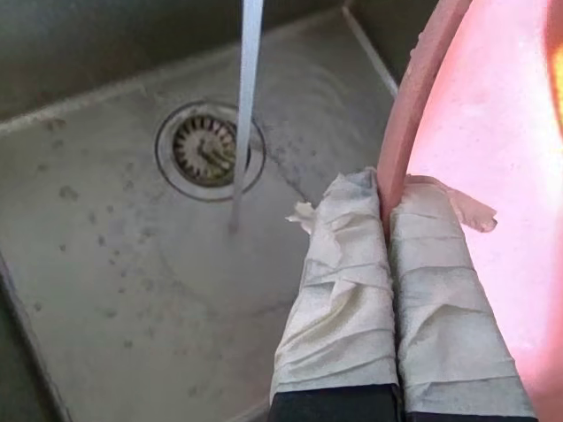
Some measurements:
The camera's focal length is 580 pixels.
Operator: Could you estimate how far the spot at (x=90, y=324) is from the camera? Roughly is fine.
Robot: 55 centimetres.
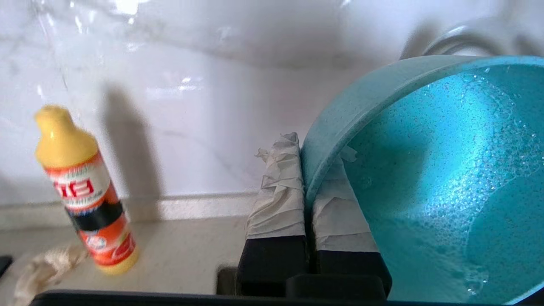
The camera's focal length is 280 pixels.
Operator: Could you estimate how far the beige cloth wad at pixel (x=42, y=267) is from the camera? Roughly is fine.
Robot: 40 centimetres.
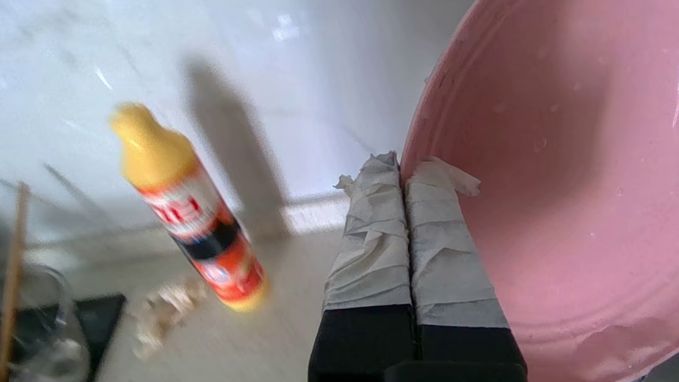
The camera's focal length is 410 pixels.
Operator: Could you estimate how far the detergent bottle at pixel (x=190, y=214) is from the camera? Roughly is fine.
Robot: 35 centimetres.
